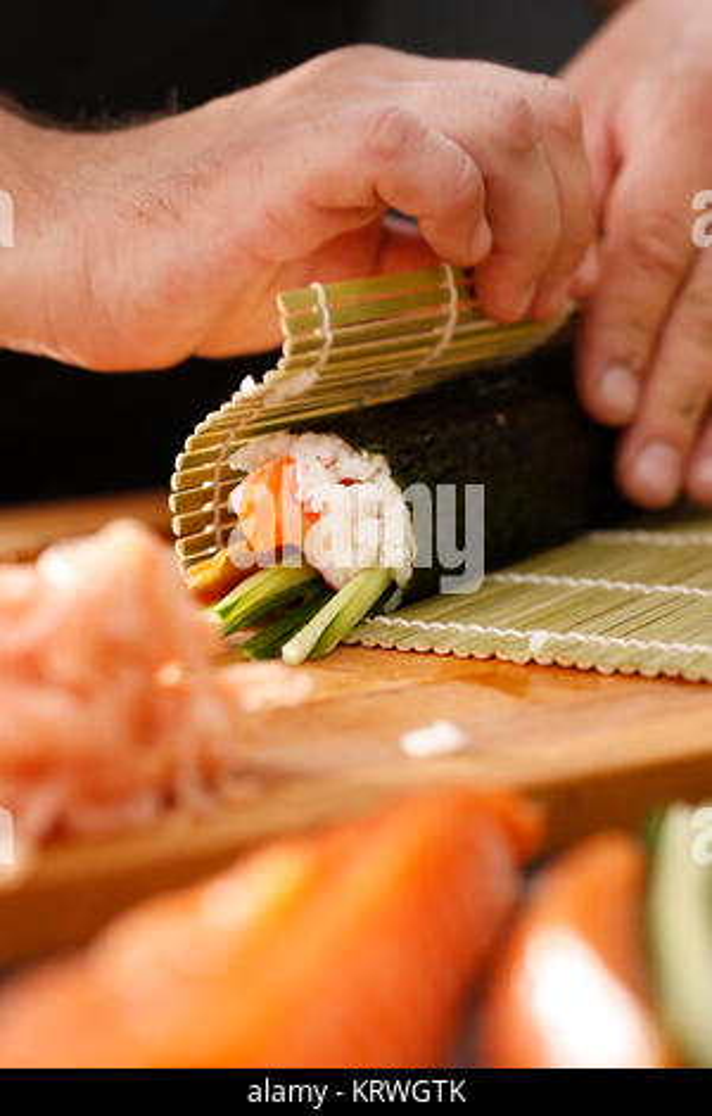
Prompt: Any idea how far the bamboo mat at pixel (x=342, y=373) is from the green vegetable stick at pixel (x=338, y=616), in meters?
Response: 0.075

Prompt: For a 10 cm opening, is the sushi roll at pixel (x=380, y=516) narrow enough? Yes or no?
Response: Yes

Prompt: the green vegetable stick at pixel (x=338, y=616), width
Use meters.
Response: 0.010

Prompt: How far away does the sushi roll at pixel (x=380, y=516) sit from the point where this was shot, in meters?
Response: 0.636

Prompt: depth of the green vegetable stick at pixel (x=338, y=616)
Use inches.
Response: 24.6

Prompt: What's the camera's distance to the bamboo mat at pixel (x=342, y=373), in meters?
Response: 0.650

